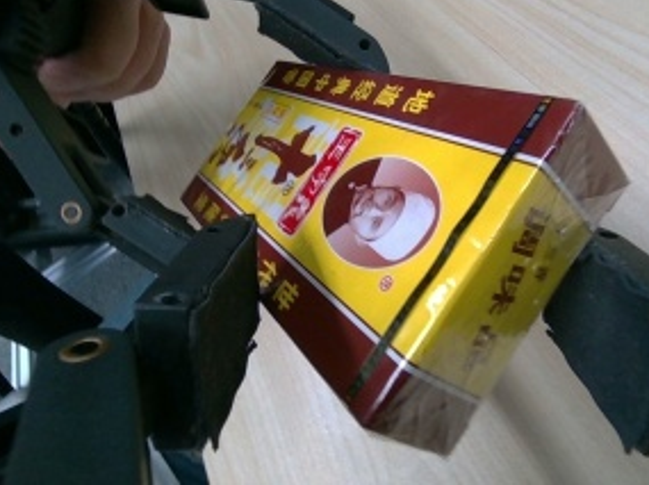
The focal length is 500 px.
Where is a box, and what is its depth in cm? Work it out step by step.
Pixel: (426, 190)
Endpoints: (301, 346), (471, 87)
Apparent size = sqrt((471 - 301)^2 + (346 - 87)^2) = 310 px
Real size ≈ 4.7 cm
Distance from the camera = focal length * real size / apparent size = 500 * 4.7 / 310 = 7.6 cm
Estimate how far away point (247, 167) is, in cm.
12.4
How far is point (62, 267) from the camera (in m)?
1.234
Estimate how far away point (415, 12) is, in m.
0.247
